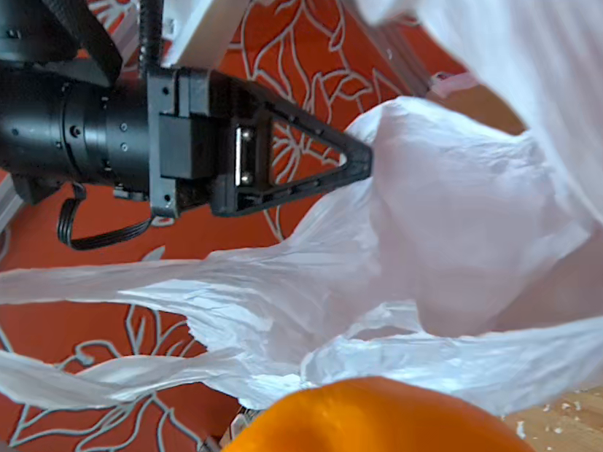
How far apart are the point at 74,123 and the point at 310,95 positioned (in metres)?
0.631

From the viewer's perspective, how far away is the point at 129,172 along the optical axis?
0.309 m

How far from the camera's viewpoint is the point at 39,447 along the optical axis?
0.736m

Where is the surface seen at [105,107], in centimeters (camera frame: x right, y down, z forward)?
(-10.6, -5.9, 30.7)

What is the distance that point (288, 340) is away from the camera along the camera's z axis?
28.7 cm

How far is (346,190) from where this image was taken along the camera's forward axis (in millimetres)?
313

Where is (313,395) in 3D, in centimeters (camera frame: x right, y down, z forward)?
(0.2, 2.7, 8.3)

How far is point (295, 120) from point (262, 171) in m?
0.035

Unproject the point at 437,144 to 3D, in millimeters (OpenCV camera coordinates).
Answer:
(84, -45, 297)

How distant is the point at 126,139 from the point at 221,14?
8.4cm

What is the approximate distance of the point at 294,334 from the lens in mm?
287

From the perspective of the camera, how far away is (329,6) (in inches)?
35.89

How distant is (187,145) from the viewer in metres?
0.282

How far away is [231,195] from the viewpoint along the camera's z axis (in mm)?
309

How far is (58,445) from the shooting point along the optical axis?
0.746 metres
